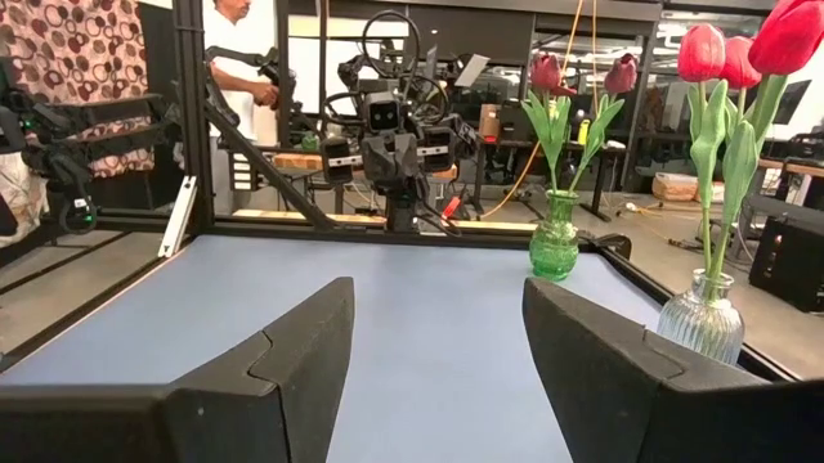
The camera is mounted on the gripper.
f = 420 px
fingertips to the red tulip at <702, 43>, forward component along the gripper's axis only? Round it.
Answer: 28 cm.
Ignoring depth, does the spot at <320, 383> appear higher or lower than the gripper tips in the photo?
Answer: Lower.
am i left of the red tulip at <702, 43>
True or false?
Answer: True.
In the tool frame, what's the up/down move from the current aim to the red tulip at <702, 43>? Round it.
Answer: Up 8 cm.
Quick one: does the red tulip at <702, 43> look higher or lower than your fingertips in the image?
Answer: Higher.
